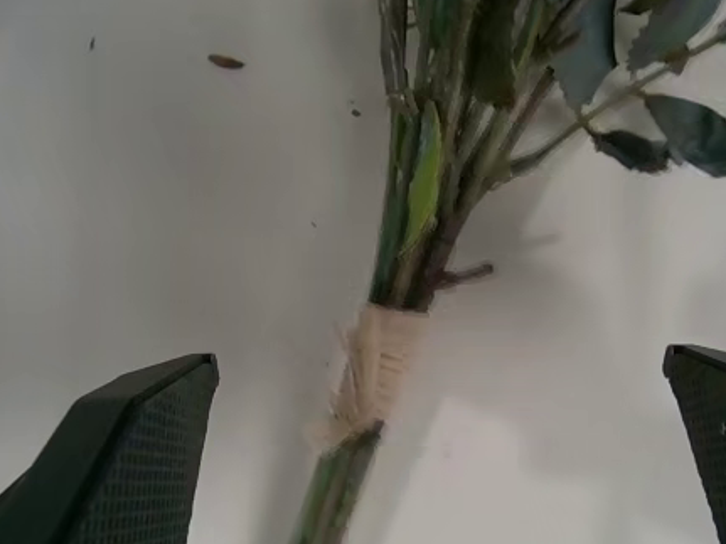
Q1. Please tell me the depth of the surface at (187, 283) as seen from the camera. A rough figure will do. Say it as you would aloud.
A1. sixteen centimetres

Q2. i need the depth for the surface at (192, 19)
A rough figure will do. Say it as you would aloud.
A2. seventeen centimetres

Q3. Tell me the distance from the viewpoint to the surface at (507, 423). A rough figure will do. Say it as you would aloud.
A3. fifteen centimetres

